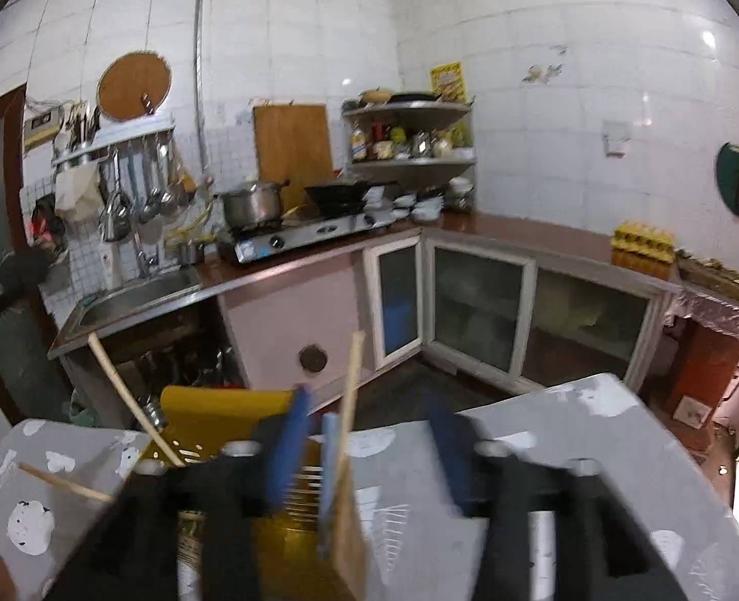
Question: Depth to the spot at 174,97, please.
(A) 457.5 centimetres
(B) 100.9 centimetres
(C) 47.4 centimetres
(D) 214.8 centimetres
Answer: B

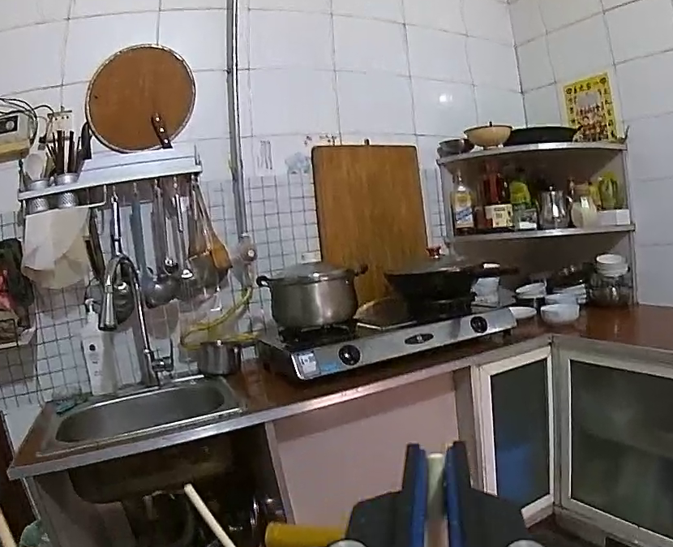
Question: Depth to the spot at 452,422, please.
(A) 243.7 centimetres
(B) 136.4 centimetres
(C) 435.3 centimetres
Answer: B

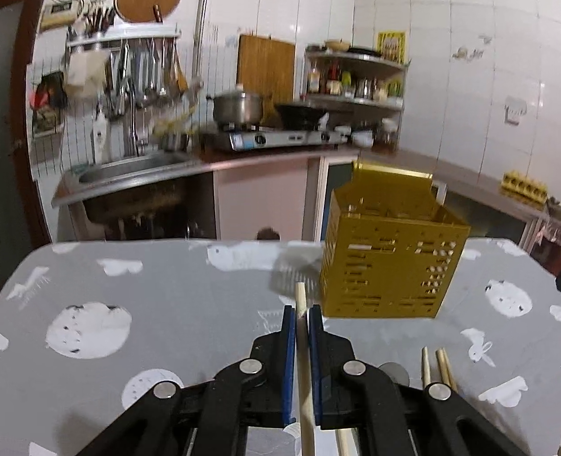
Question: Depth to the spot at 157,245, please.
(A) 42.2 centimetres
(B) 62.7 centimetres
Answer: A

